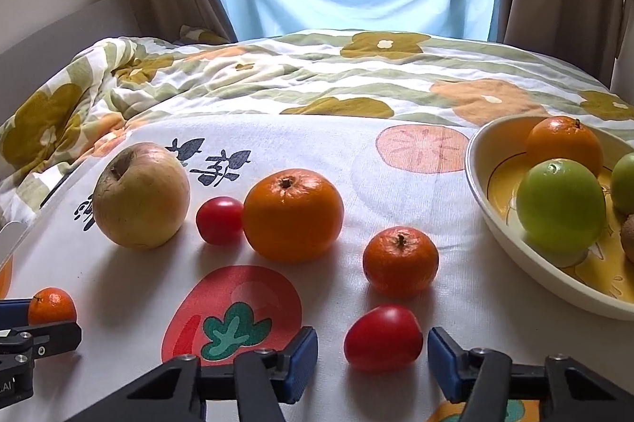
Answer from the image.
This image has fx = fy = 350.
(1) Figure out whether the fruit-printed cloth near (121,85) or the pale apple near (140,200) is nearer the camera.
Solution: The pale apple
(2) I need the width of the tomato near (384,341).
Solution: 35 millimetres
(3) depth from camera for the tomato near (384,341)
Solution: 147 millimetres
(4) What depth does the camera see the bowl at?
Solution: 181 millimetres
